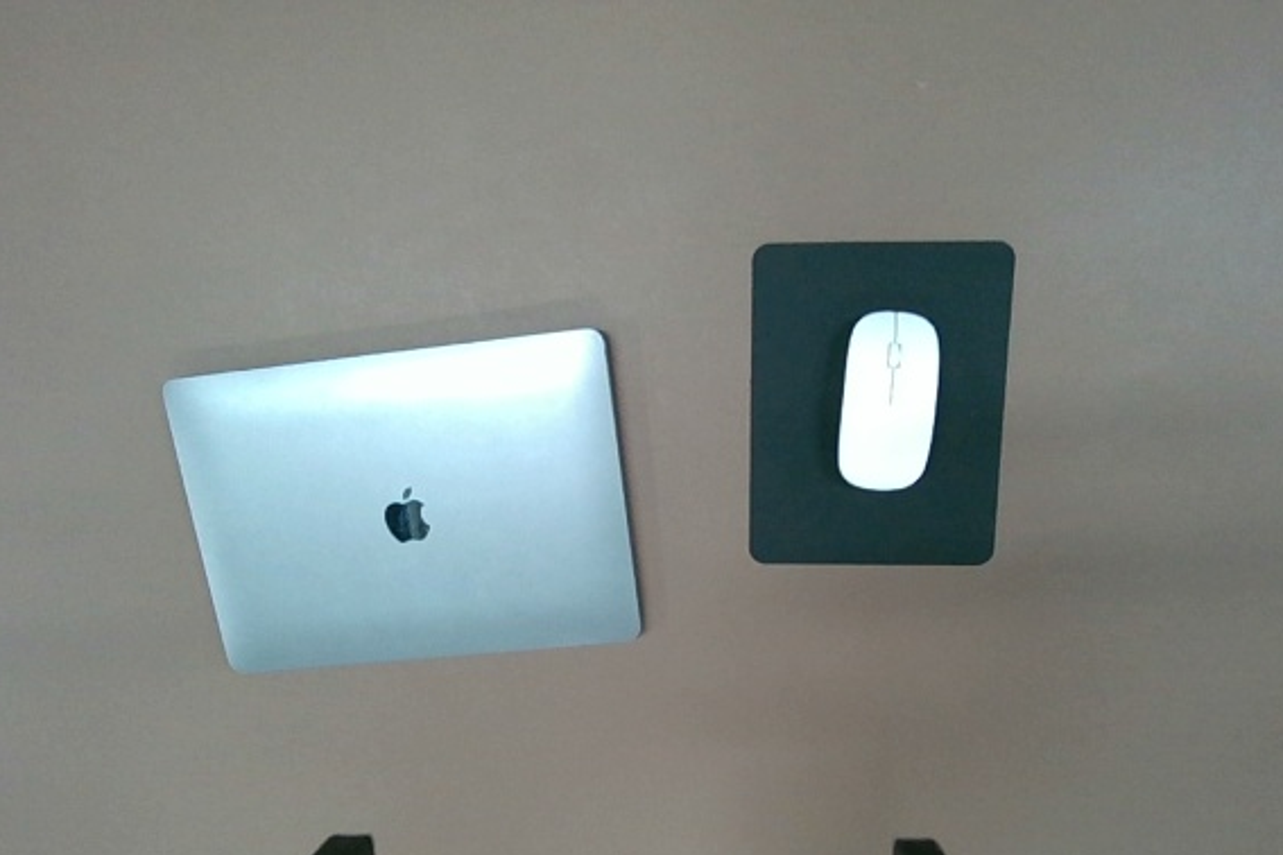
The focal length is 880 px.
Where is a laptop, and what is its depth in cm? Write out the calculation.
Position in the image: (406, 503)
Endpoints: (199, 534), (621, 483)
Span in the image = sqrt((621 - 199)^2 + (534 - 483)^2) = 425 px
Physical span: about 30.4 cm
Distance = focal length * physical span / span in the image = 880 * 30.4 / 425 = 62.9 cm
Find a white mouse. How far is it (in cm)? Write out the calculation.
Position in the image: (890, 390)
Endpoints: (880, 488), (898, 313)
Span in the image = sqrt((898 - 880)^2 + (488 - 313)^2) = 176 px
Physical span: about 11.1 cm
Distance = focal length * physical span / span in the image = 880 * 11.1 / 176 = 55.5 cm
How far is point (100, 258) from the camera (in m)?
0.580
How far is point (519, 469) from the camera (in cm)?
58.8
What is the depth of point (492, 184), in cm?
55.6
